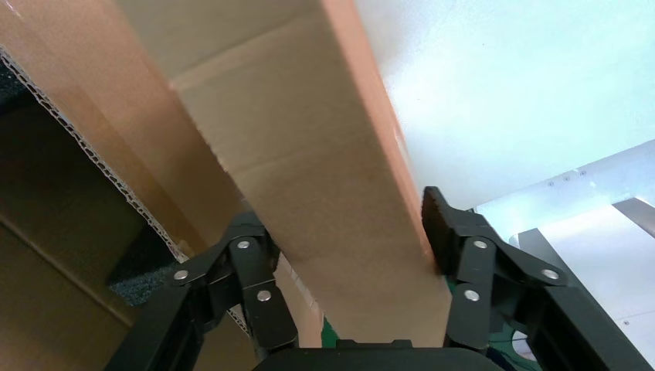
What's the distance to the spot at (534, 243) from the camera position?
81.7cm

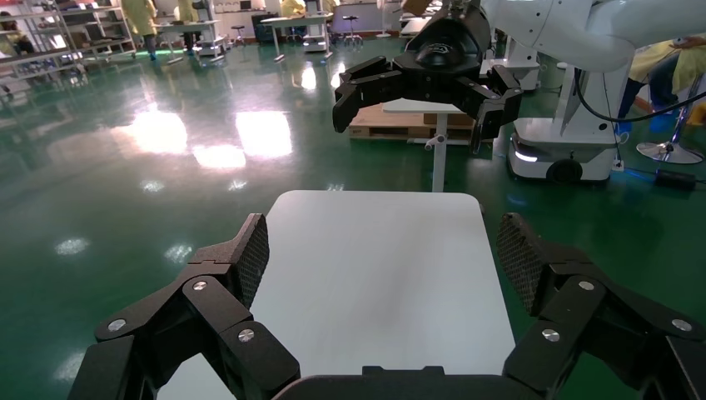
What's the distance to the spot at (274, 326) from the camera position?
58.7cm

